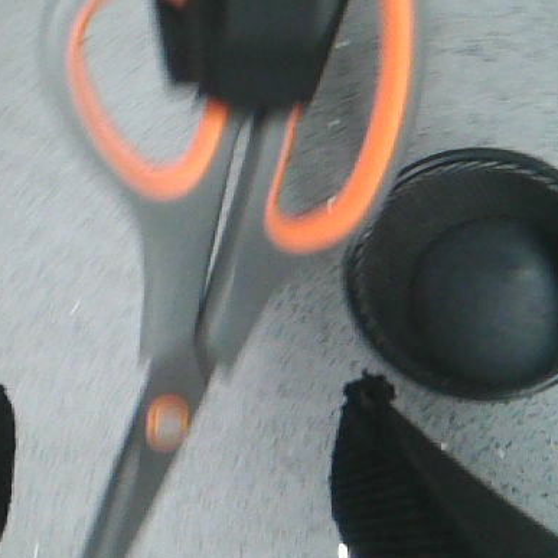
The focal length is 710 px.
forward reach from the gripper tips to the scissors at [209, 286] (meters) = 0.043
